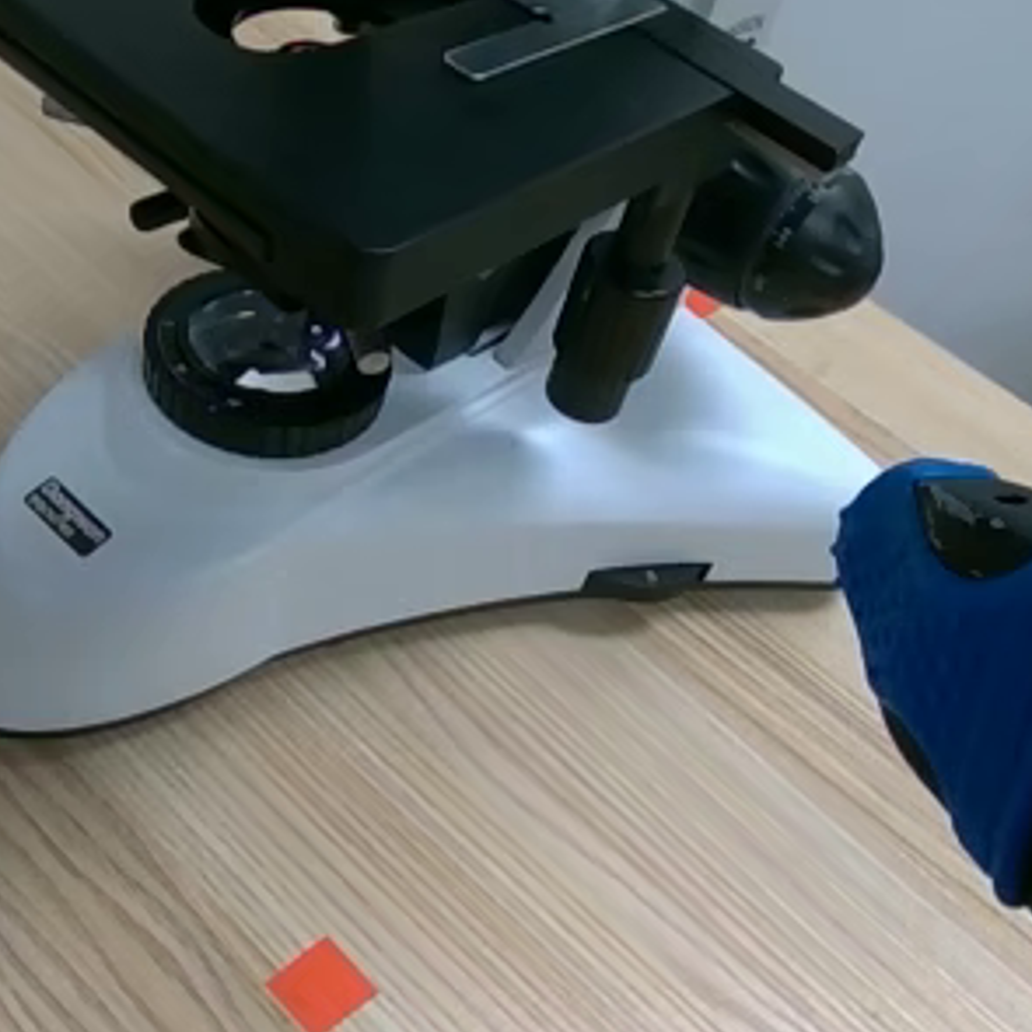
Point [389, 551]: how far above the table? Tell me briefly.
It's 1.9 in up.
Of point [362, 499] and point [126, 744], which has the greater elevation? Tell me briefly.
It's point [362, 499].
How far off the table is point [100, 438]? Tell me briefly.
It's 2.5 in up.
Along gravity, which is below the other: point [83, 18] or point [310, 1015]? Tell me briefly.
It's point [310, 1015].
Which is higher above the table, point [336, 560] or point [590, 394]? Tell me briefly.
Point [590, 394] is higher.
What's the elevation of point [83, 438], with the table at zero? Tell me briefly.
Its height is 2.5 in.
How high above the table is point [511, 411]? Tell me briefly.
Its height is 2.8 in.
